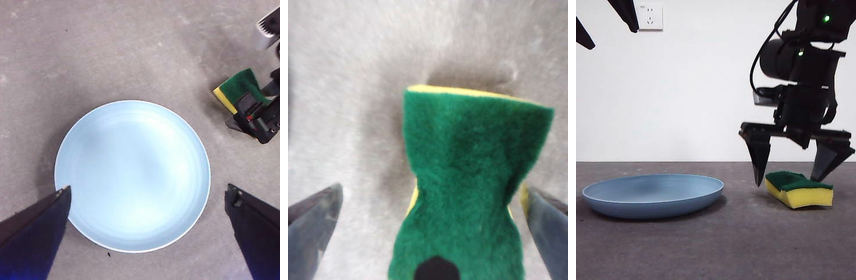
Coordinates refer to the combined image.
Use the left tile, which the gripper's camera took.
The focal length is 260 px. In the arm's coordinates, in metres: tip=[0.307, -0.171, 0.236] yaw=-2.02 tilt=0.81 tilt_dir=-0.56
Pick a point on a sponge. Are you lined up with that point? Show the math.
Sponge: at (241, 87)
Where the gripper would land if it went straight down: (128, 237)
Error right in the image ≈ 0.165 m
Error up in the image ≈ 0.214 m
Image right, in the arm's axes = (cos(yaw), sin(yaw)) = (cos(-2.02), sin(-2.02)) = (-0.434, -0.901)
Image up, in the arm's axes = (-sin(yaw), cos(yaw)) = (0.901, -0.434)
Move = error right * image right + error up * image up = 0.165 * (-0.434, -0.901) + 0.214 * (0.901, -0.434) = (0.121, -0.242) m
Target = tip + move = (0.307, -0.171) + (0.121, -0.242) = (0.428, -0.413) m
Length of the move = sqrt(0.121^2 + (-0.242)^2) = 0.271 m
Lined up (within 0.02 m)? 0.271 >= 0.02, so no
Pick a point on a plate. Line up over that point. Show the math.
Plate: at (148, 187)
Where the gripper would land if it went straight down: (128, 237)
Error right in the image ≈ 0.025 m
Error up in the image ≈ 0.064 m
Image right, in the arm's axes = (cos(yaw), sin(yaw)) = (cos(-2.02), sin(-2.02)) = (-0.434, -0.901)
Image up, in the arm's axes = (-sin(yaw), cos(yaw)) = (0.901, -0.434)
Move = error right * image right + error up * image up = 0.025 * (-0.434, -0.901) + 0.064 * (0.901, -0.434) = (0.047, -0.050) m
Target = tip + move = (0.307, -0.171) + (0.047, -0.050) = (0.354, -0.221) m
Length of the move = sqrt(0.047^2 + (-0.050)^2) = 0.069 m
Lined up before moving (within 0.02 m)? 0.069 >= 0.02, so no
